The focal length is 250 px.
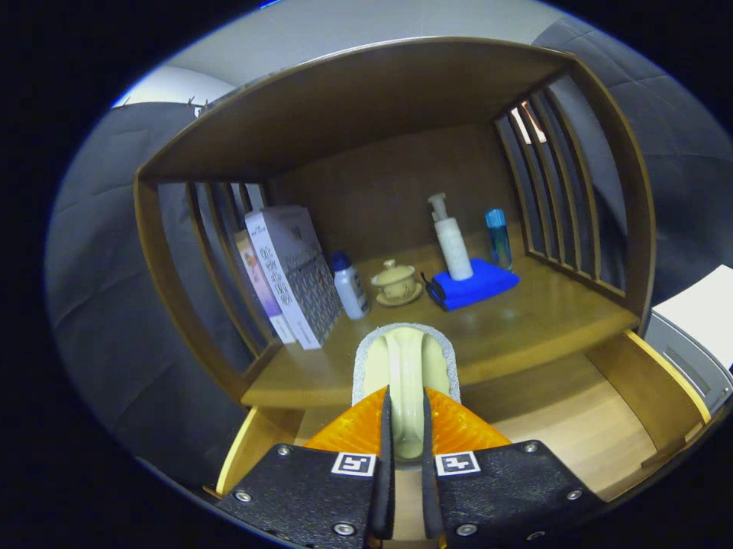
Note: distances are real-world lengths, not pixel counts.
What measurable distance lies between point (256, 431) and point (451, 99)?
0.623 metres

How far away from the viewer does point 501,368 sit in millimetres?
212

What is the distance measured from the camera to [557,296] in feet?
0.929

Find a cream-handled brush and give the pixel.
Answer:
(405, 365)

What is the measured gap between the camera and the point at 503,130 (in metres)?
0.358

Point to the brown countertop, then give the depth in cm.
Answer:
(544, 320), 25.1 cm

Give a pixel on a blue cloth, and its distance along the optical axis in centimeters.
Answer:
[476, 285], 37.3 centimeters

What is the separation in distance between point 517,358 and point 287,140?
464 millimetres

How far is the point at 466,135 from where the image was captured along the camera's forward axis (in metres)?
0.418

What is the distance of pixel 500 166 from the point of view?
42.7 centimetres

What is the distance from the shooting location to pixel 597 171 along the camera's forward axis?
0.550 meters

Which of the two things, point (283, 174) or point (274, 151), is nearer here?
point (274, 151)

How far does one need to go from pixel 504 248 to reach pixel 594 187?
73.9cm

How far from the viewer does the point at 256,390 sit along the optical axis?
299 mm

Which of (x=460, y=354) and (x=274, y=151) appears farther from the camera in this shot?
(x=274, y=151)

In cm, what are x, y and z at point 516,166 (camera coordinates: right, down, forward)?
(28.3, -25.2, 38.4)

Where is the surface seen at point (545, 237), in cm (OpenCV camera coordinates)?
(32.0, -8.3, 36.5)

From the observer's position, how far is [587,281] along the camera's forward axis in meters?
0.261

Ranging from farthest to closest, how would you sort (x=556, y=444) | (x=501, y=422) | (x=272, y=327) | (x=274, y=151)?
(x=272, y=327), (x=274, y=151), (x=501, y=422), (x=556, y=444)

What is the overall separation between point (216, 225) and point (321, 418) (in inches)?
15.83
